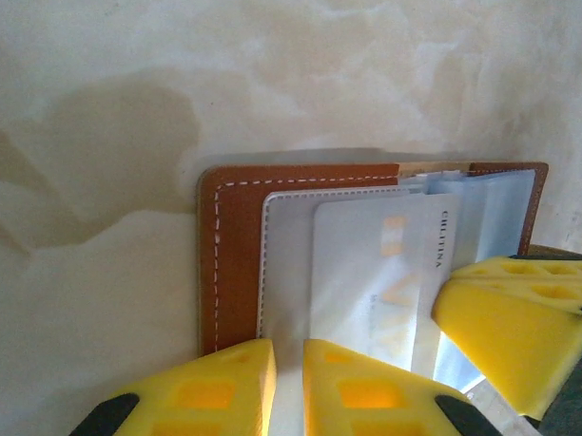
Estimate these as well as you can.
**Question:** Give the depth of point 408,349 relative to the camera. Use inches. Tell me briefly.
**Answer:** 4.9 inches.

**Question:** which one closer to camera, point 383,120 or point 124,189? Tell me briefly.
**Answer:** Pretty sure it's point 124,189.

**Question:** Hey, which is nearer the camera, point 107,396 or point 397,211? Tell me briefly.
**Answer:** point 107,396

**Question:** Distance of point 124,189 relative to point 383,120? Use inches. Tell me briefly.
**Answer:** Roughly 2.8 inches.

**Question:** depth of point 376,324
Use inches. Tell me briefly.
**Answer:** That's 4.4 inches.

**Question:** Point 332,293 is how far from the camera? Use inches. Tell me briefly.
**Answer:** Somewhere near 3.9 inches.

